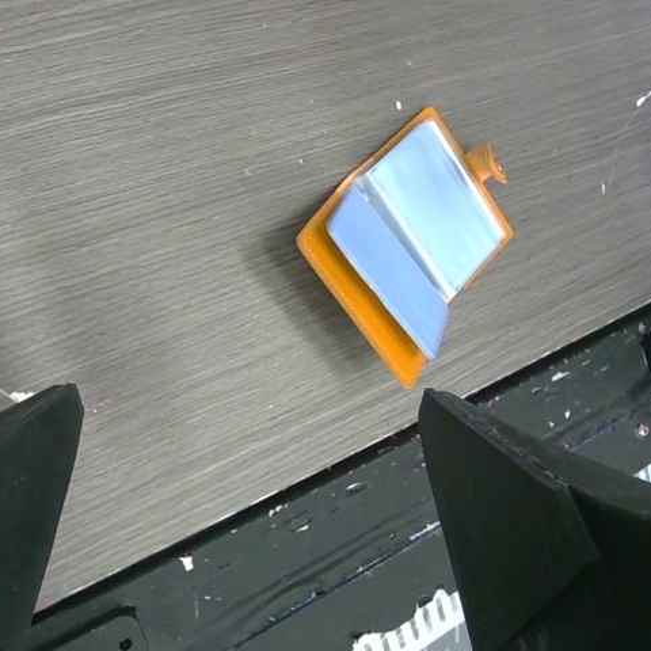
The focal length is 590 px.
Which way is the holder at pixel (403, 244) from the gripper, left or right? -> right
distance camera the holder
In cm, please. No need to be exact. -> 35 cm
